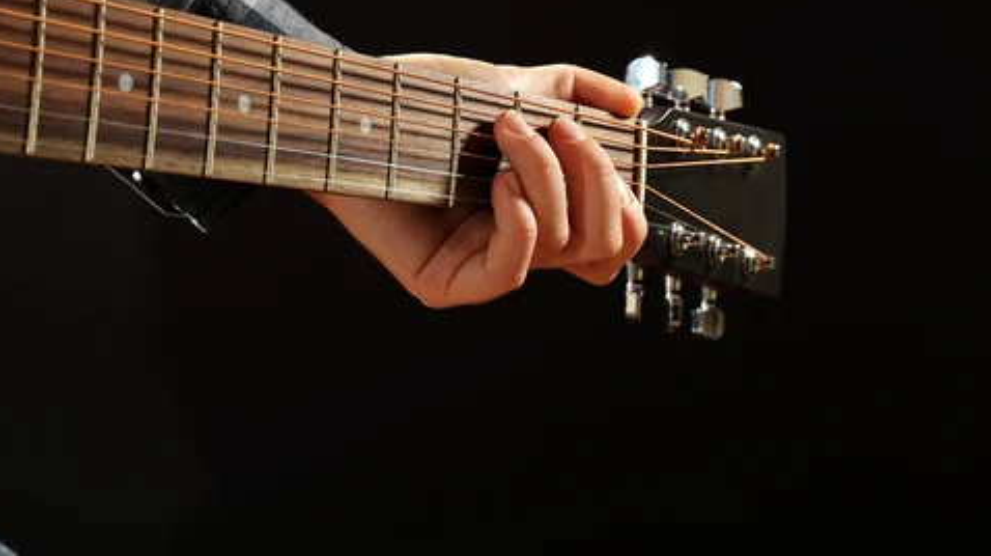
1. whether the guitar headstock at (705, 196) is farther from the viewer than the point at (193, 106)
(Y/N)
Y
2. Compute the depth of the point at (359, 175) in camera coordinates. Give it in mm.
673 mm
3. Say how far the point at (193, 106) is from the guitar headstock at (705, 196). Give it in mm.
266 mm
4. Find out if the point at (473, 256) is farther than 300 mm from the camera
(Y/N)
Y
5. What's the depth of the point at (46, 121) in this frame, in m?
0.590 m
